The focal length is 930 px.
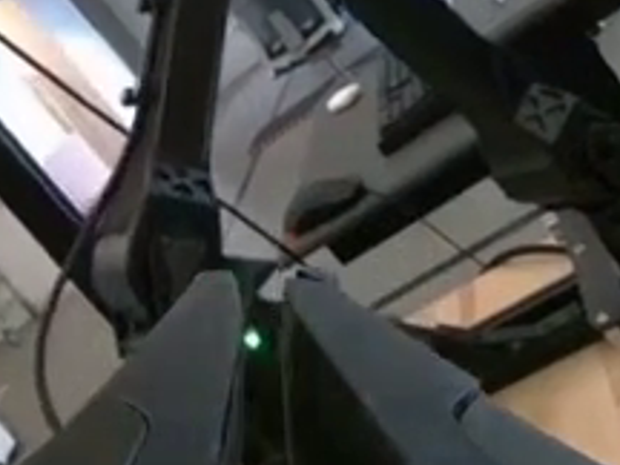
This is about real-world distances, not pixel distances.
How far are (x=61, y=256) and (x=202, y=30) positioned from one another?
0.290m

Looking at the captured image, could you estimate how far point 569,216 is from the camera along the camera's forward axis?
83.8cm

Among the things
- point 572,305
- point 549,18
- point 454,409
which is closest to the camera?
point 454,409

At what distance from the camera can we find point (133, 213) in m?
0.487

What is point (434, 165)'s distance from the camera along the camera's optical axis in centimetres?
105.4

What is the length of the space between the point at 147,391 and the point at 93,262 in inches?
17.49

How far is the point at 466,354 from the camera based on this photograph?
0.755 metres

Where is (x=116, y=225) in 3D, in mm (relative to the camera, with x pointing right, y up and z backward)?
(-105, 4, -493)

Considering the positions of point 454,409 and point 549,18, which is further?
point 549,18

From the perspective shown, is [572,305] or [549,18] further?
[549,18]

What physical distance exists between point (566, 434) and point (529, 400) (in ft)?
0.191

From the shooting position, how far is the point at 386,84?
135.1 centimetres

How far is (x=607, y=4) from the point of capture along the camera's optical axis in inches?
37.96

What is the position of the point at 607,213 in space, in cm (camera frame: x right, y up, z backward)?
(20.7, 1.5, -69.6)

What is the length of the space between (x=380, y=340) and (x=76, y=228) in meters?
0.683

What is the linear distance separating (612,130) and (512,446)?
24.90 inches

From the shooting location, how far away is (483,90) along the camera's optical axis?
64.1cm

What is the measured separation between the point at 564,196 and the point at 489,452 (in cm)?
64.3

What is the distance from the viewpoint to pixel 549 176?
674 millimetres

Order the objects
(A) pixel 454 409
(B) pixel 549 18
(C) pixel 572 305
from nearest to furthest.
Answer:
(A) pixel 454 409
(C) pixel 572 305
(B) pixel 549 18

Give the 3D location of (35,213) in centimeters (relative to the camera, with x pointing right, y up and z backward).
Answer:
(-22.3, 1.5, -73.5)

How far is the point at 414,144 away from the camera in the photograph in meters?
1.132
